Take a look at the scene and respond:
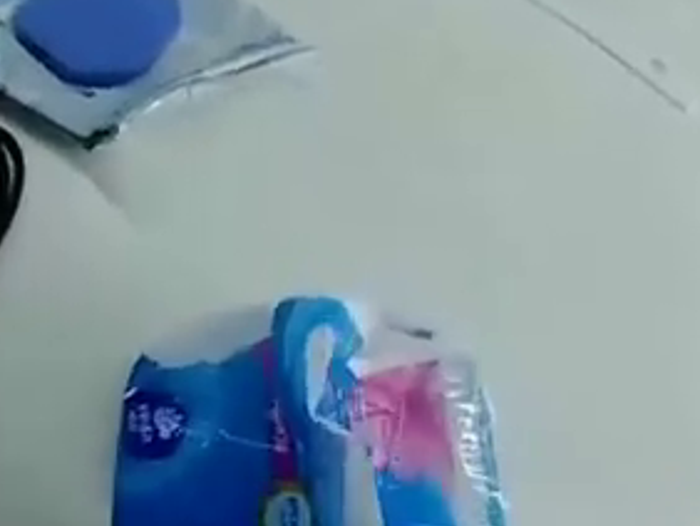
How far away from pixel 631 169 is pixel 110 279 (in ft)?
0.797

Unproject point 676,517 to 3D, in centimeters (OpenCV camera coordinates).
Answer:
(11.7, 8.4, 14.3)

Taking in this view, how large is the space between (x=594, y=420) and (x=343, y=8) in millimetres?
241

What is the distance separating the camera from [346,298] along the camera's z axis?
167 mm

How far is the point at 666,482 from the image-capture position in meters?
0.150

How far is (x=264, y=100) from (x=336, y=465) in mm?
167

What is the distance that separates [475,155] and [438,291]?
7.5cm

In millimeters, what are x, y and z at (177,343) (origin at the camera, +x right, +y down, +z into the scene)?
(-51, 23, 149)

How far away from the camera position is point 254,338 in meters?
0.153

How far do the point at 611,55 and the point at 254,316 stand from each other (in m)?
0.311

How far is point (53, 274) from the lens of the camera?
0.505 feet

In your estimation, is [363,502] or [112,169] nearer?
[363,502]

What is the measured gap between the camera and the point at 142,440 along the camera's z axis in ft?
0.387

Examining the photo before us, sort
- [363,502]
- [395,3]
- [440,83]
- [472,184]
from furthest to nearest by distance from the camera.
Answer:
[395,3], [440,83], [472,184], [363,502]

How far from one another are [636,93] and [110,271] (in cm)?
31.7

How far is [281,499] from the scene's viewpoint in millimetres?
103

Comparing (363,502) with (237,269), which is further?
(237,269)

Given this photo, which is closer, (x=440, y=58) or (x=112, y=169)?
(x=112, y=169)

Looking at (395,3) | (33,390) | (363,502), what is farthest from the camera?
(395,3)

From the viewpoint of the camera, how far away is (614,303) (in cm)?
18.8

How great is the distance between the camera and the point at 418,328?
0.166 metres

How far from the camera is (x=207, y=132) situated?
7.86 inches

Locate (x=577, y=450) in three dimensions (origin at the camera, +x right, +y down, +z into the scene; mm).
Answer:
(75, 58, 151)
